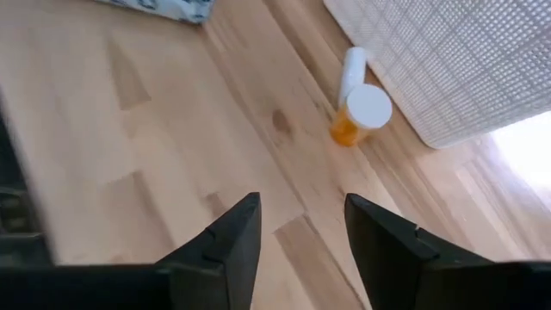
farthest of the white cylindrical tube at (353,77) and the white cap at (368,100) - the white cylindrical tube
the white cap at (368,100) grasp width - 0.043 m
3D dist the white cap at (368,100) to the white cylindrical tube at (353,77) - 0.070 m
